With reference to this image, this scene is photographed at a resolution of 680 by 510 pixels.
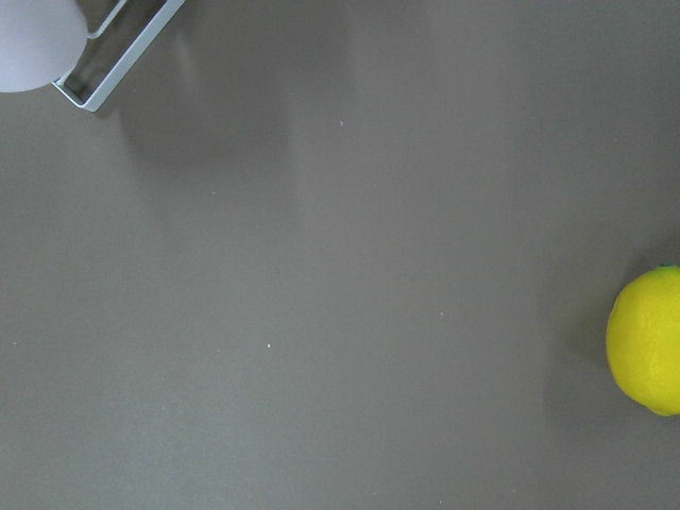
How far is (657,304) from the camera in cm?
28.6

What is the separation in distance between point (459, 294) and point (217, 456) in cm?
21.6

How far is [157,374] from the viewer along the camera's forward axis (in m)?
0.37

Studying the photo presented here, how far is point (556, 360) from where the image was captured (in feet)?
1.12

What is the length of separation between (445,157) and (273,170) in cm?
11.9

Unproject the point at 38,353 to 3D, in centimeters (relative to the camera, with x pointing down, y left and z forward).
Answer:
(7.3, 23.2, 37.9)

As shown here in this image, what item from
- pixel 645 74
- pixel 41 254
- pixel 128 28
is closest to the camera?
pixel 645 74

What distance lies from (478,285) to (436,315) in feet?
0.12

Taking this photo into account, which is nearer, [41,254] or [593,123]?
[593,123]

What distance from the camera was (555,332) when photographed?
0.34m

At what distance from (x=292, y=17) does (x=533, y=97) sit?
171 millimetres

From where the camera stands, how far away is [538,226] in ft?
1.10

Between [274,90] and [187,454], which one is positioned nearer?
[274,90]

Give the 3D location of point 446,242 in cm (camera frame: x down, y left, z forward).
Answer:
(-1.0, -7.3, 34.1)

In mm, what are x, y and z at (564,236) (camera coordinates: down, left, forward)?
(-15, -151, 334)

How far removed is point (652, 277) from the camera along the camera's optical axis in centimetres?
29.7

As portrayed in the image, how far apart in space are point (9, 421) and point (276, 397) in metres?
0.22

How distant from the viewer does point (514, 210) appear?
1.101 feet

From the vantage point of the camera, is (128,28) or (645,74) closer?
(645,74)

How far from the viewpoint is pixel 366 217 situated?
1.132 feet

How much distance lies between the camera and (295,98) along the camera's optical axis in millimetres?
342

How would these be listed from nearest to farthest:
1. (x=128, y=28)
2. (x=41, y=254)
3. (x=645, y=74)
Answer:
(x=645, y=74), (x=128, y=28), (x=41, y=254)

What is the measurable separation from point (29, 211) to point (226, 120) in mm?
166
